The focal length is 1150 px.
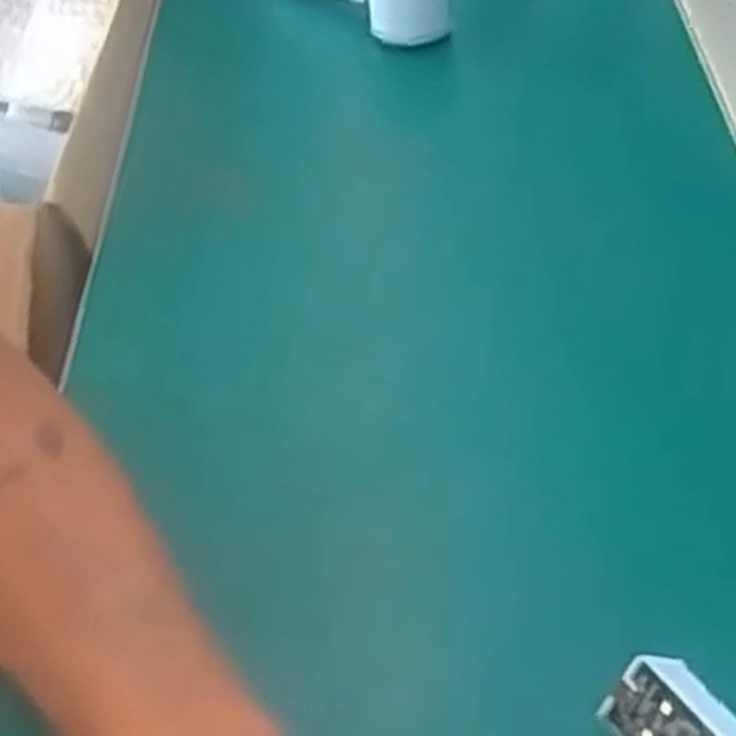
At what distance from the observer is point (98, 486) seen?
16.32 inches

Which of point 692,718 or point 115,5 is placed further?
point 115,5

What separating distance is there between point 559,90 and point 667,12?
8.4 centimetres

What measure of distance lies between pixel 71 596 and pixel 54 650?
0.059 ft

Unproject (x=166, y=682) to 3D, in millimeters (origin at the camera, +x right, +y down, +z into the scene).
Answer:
(-61, 96, 361)

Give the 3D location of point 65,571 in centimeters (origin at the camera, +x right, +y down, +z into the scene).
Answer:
(-9.8, 6.6, 38.5)

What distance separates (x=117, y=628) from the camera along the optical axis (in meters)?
0.372

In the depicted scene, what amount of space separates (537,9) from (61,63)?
0.337 metres

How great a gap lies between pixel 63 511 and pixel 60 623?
0.043 m

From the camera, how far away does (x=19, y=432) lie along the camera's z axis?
42.3 cm

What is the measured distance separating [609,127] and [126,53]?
325 millimetres

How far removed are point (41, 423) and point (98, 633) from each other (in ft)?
0.305

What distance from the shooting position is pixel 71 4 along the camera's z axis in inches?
31.12

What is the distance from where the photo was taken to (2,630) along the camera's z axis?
0.382 m

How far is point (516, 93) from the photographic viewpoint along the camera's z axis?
29.45 inches

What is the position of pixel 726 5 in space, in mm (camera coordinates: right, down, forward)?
(231, -233, 720)

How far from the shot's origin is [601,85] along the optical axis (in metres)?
0.727

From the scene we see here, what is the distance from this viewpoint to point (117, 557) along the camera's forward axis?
39.1cm

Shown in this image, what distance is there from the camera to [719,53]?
702 millimetres
